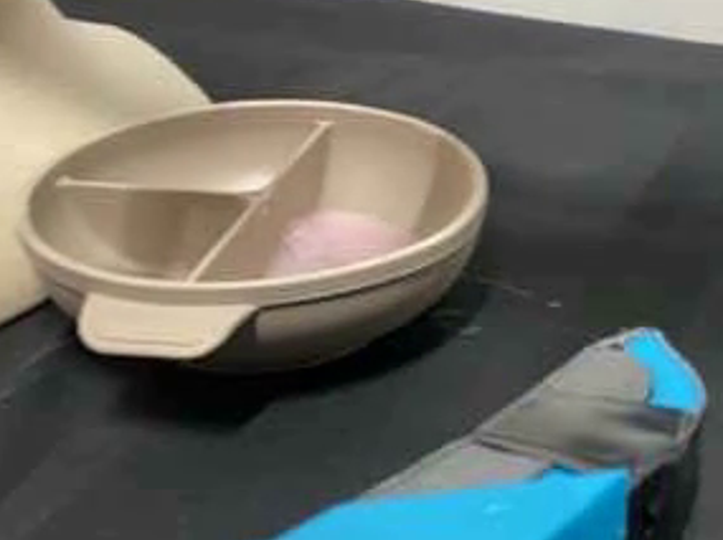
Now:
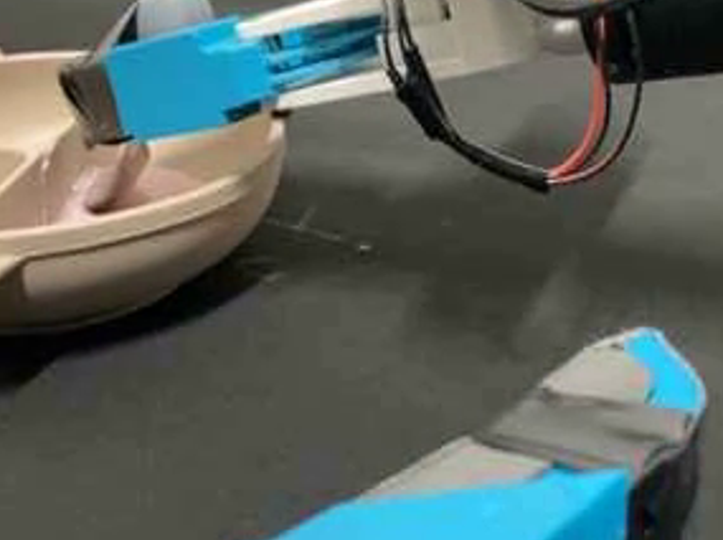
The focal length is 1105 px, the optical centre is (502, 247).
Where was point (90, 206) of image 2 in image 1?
[310, 258]
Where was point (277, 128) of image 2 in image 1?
[482, 184]
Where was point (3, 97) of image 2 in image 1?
[224, 143]
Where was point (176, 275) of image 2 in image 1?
[386, 325]
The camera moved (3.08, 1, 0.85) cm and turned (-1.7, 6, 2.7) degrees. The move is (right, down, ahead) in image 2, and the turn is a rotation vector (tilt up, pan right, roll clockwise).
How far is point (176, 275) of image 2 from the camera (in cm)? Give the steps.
Match in image 1: (386, 325)
Lens distortion: small
Without the rotation = (386, 325) rotated by (1.7, -6, -2.7) degrees = (271, 301)
Parallax in x = 271 - 176 = 95 px
Pixels from centre = 271 - 502 = -231 px
Depth = (focal length * move right - pixels from centre * move ahead) / parallax = (1105 * 3.08 - (-231) * 0.85) / 95 = (3403.4 - (-196.35)) / 95 = 3599.75 / 95 = 37.9 cm
